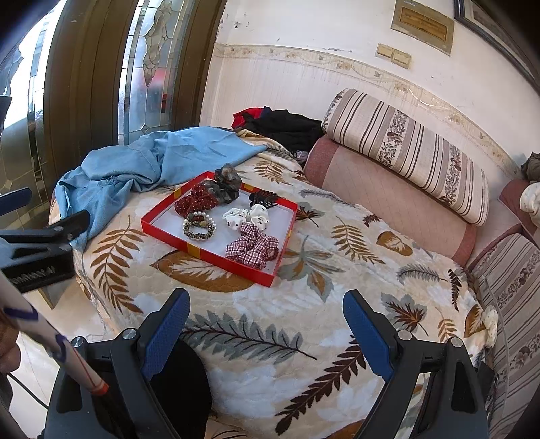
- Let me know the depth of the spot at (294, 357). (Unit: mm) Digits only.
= 246
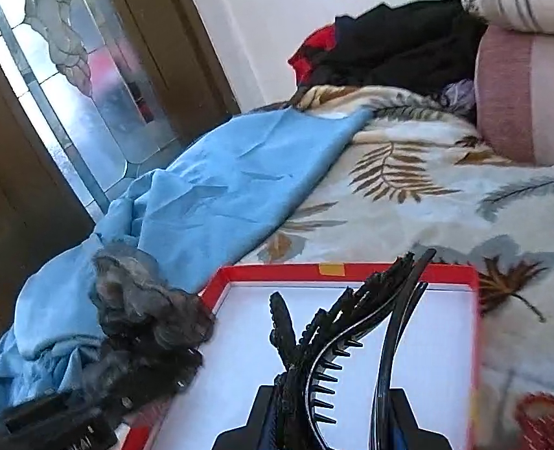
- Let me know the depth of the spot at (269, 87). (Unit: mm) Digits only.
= 1287
